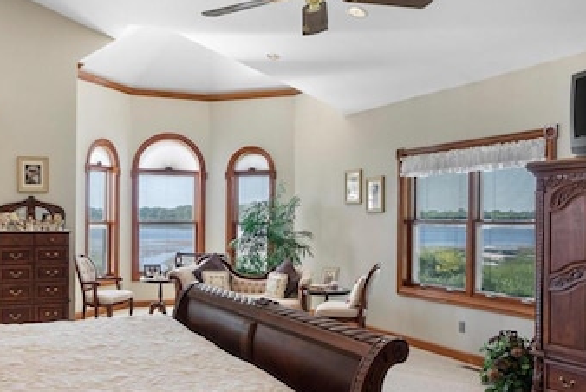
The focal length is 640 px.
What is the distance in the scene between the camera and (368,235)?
778 cm

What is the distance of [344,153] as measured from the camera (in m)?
8.20

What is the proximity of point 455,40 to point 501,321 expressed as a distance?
249 cm

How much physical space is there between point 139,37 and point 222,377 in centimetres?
641

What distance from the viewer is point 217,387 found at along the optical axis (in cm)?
220

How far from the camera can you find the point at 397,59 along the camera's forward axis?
6291mm

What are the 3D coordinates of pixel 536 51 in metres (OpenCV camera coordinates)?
(1.93, -1.16, 5.55)

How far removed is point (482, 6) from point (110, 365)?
12.6ft

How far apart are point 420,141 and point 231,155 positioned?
324cm

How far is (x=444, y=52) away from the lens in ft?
19.5

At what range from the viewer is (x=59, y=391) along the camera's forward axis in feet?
6.96

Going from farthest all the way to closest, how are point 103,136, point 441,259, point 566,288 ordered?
point 103,136 > point 441,259 > point 566,288

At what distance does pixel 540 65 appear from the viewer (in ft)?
18.8

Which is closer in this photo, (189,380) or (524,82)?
(189,380)

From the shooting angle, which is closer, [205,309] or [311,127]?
[205,309]

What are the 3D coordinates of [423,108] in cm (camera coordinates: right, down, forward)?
(134, -91, 699)

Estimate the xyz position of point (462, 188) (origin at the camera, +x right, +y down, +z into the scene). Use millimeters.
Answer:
(1663, -72, 6746)

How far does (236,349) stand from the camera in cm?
303

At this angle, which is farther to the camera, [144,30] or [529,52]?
[144,30]

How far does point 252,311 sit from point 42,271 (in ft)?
14.0

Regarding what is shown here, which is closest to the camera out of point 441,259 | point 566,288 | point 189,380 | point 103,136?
point 189,380

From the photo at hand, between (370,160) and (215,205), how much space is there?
2684mm

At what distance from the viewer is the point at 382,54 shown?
6.22 metres
